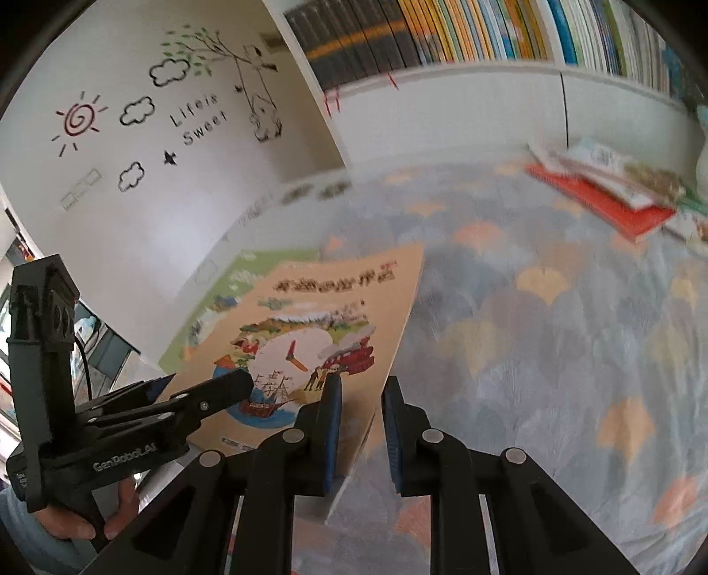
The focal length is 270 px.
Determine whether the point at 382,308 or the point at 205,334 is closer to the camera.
point at 382,308
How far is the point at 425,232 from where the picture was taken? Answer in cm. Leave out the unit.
28.9
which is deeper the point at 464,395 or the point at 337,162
point at 337,162
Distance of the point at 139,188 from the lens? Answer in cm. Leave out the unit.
91.9
